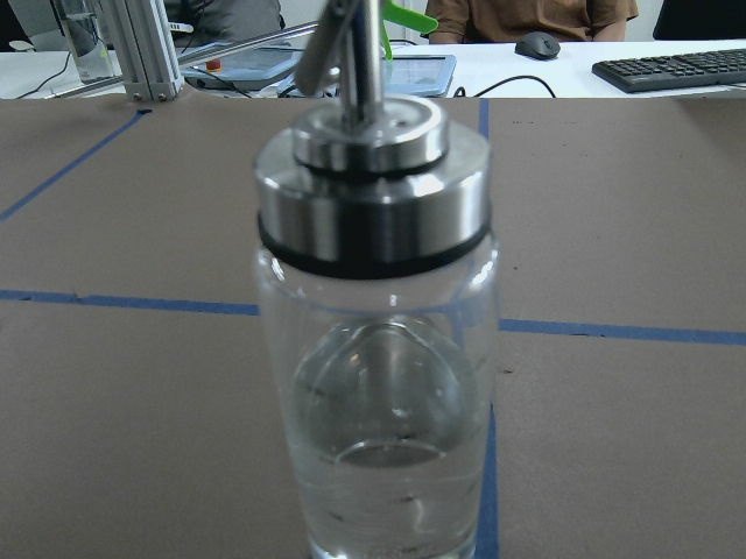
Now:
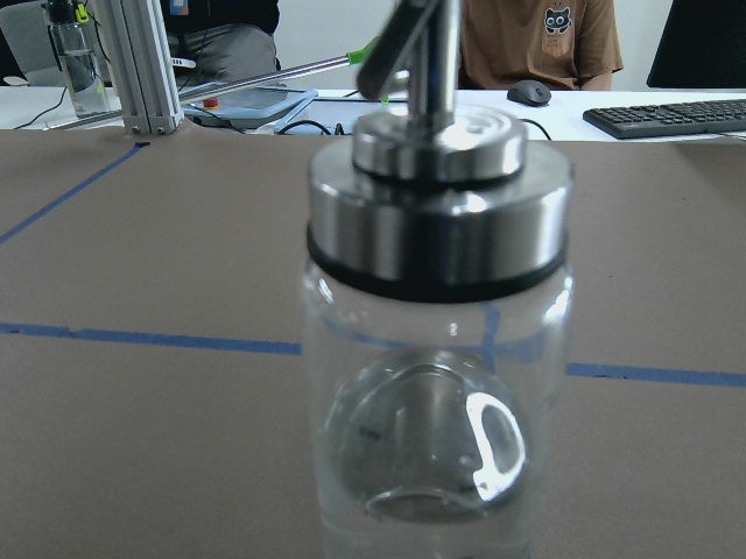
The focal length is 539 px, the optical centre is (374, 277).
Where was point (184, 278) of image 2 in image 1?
[185, 245]
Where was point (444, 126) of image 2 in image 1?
[374, 119]
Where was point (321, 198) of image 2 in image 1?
[265, 190]
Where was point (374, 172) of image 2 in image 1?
[312, 166]
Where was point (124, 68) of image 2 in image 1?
[122, 34]
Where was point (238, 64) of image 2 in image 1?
[241, 23]
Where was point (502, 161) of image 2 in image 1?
[425, 150]
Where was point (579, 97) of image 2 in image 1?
[590, 49]
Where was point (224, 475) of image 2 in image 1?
[220, 429]
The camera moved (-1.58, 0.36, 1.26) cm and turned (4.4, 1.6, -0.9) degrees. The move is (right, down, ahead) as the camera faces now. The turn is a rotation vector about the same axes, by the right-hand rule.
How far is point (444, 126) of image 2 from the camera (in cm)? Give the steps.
Match in image 1: (374, 119)
Lens distortion: small
Corrected for the turn = (374, 119) rotated by (-4.4, -1.6, 0.9) degrees = (361, 163)
Parallax in x = 361 - 444 = -83 px
Pixels from centre = 361 - 374 = -13 px
Depth = (focal length · move right - pixels from centre · move ahead) / parallax = (539 · (-1.58) - (-13) · 1.26) / (-83) = (-851.62 - (-16.38)) / (-83) = -835.24 / (-83) = 10.1 cm
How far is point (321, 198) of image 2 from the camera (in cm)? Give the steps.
Match in image 1: (265, 190)
Lens distortion: small
Corrected for the turn = (265, 190) rotated by (-4.4, -1.6, 0.9) degrees = (251, 230)
Parallax in x = 251 - 321 = -70 px
Pixels from centre = 251 - 374 = -123 px
Depth = (focal length · move right - pixels from centre · move ahead) / parallax = (539 · (-1.58) - (-123) · 1.26) / (-70) = (-851.62 - (-154.98)) / (-70) = -696.64 / (-70) = 10.0 cm
